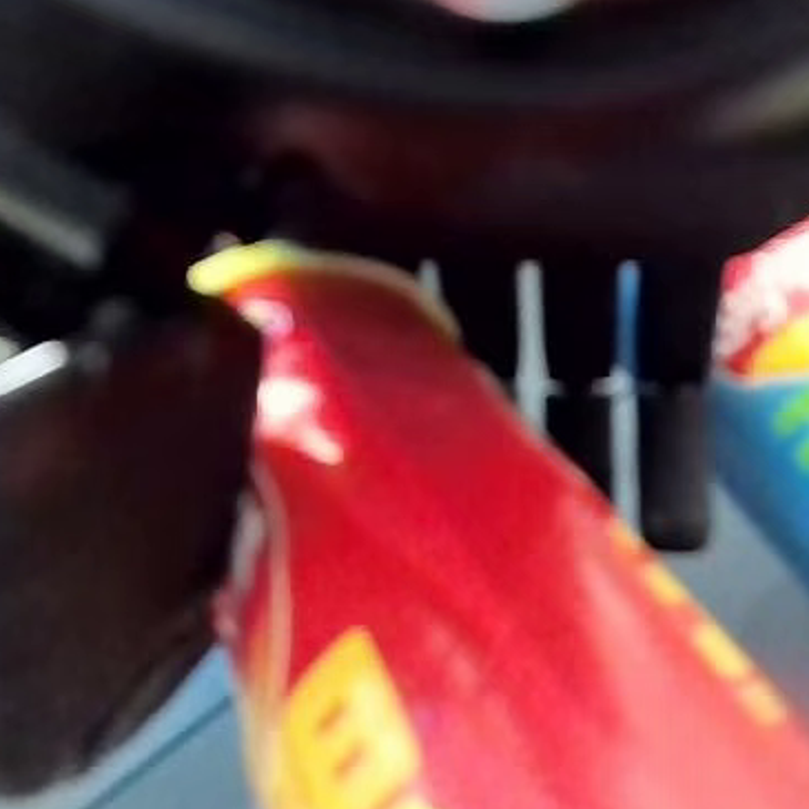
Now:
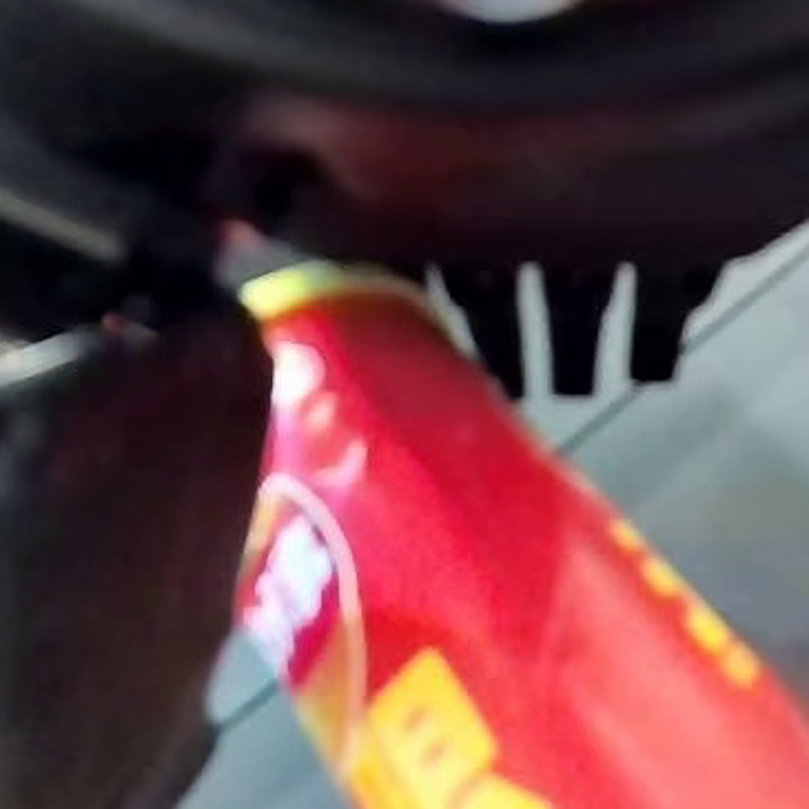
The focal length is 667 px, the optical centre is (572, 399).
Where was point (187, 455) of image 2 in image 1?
on the gripper
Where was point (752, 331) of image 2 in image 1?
hidden
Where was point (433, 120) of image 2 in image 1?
on the gripper
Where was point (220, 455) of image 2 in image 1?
on the gripper
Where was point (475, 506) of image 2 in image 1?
moved
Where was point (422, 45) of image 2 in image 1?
on the gripper
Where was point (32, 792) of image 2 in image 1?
on the gripper
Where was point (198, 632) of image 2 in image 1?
on the gripper
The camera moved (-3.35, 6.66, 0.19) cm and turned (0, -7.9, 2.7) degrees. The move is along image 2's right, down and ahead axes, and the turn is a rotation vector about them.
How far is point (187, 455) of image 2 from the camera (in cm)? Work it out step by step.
Match in image 1: it moves with the camera, so can't triangulate
Depth ≈ 6.3 cm
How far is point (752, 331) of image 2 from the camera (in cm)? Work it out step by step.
Match in image 1: hidden, so can't triangulate
Depth ≈ 26.8 cm
